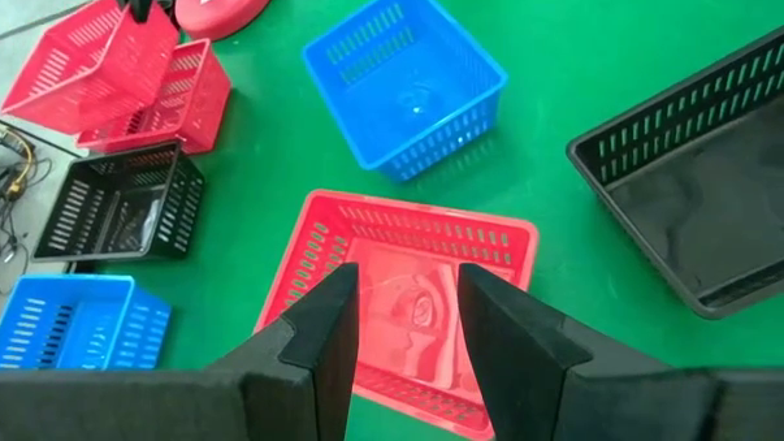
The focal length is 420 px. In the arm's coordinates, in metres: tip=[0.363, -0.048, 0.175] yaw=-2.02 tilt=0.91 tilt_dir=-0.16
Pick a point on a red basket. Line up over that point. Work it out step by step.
Red basket: pixel (410, 241)
Spot straight below the gripper: (489, 375)
Offset right in the picture ~ -0.042 m
Offset up in the picture ~ 0.090 m
Picture right, in the arm's axes = (cos(yaw), sin(yaw)) = (cos(-2.02), sin(-2.02)) = (-0.434, -0.901)
Picture up, in the arm's axes = (-sin(yaw), cos(yaw)) = (0.901, -0.434)
Move = offset right * picture right + offset up * picture up = -0.042 * (-0.434, -0.901) + 0.090 * (0.901, -0.434) = (0.099, -0.001) m
Target = tip + move = (0.363, -0.048) + (0.099, -0.001) = (0.462, -0.049) m
Distance to move = sqrt(0.099**2 + (-0.001)**2) = 0.099 m
Lined up before moving (within 0.02 m)? 0.099 >= 0.02, so no
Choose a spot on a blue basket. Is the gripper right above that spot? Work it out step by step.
Blue basket: pixel (83, 323)
Spot straight below the gripper: (489, 375)
Offset right in the picture ~ -0.373 m
Offset up in the picture ~ 0.064 m
Picture right, in the arm's axes = (cos(yaw), sin(yaw)) = (cos(-2.02), sin(-2.02)) = (-0.434, -0.901)
Picture up, in the arm's axes = (-sin(yaw), cos(yaw)) = (0.901, -0.434)
Move = offset right * picture right + offset up * picture up = -0.373 * (-0.434, -0.901) + 0.064 * (0.901, -0.434) = (0.220, 0.308) m
Target = tip + move = (0.363, -0.048) + (0.220, 0.308) = (0.583, 0.260) m
Distance to move = sqrt(0.220**2 + 0.308**2) = 0.379 m
Lined up (within 0.02 m)? 0.379 >= 0.02, so no
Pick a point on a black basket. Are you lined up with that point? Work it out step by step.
Black basket: pixel (681, 163)
Spot straight below the gripper: (489, 375)
Offset right in the picture ~ 0.135 m
Offset up in the picture ~ 0.117 m
Picture right, in the arm's axes = (cos(yaw), sin(yaw)) = (cos(-2.02), sin(-2.02)) = (-0.434, -0.901)
Picture up, in the arm's axes = (-sin(yaw), cos(yaw)) = (0.901, -0.434)
Move = offset right * picture right + offset up * picture up = 0.135 * (-0.434, -0.901) + 0.117 * (0.901, -0.434) = (0.047, -0.172) m
Target = tip + move = (0.363, -0.048) + (0.047, -0.172) = (0.410, -0.220) m
Distance to move = sqrt(0.047**2 + (-0.172)**2) = 0.178 m
Lined up (within 0.02 m)? 0.178 >= 0.02, so no
